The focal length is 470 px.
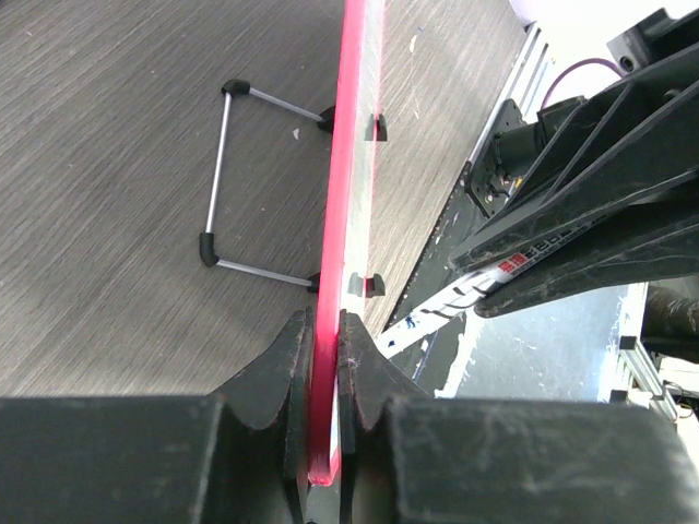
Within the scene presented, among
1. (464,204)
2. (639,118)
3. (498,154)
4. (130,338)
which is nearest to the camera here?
(639,118)

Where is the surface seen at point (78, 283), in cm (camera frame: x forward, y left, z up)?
(29.2, 17.3, -1.4)

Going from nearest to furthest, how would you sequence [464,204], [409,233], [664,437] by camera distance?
[664,437], [409,233], [464,204]

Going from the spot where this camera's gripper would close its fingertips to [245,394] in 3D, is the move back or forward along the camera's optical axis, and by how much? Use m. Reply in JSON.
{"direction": "back", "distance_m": 0.069}

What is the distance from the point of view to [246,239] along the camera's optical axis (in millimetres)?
379

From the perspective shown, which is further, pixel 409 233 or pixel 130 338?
pixel 409 233

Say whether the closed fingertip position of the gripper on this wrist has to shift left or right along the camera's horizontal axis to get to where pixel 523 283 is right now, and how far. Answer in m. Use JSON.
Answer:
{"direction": "right", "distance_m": 0.065}

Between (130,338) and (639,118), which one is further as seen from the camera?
(130,338)

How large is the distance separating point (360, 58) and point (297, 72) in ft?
1.051

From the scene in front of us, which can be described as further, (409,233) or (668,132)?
(409,233)

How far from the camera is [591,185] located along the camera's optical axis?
132mm

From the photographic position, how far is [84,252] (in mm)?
296

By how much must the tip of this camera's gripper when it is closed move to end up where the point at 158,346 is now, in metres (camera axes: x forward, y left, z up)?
(0.173, 0.124, -0.040)

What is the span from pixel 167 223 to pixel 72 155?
7.4 cm

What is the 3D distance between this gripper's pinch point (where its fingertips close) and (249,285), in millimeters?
237

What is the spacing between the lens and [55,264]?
0.932 feet

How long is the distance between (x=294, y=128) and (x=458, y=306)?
31.1 cm

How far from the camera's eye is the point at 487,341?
1.935ft

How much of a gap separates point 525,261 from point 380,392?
94 mm

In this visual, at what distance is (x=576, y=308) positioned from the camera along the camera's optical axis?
0.773m

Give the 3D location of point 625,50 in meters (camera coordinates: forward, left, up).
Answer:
(0.162, -0.093, 0.071)

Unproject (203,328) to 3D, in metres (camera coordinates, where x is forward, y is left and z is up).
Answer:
(0.346, 0.108, -0.049)

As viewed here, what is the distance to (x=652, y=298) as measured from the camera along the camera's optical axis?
128.24 inches

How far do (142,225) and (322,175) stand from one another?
6.99 inches

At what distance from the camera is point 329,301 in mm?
124

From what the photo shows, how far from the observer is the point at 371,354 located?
0.340 ft

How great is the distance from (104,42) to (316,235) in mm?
220
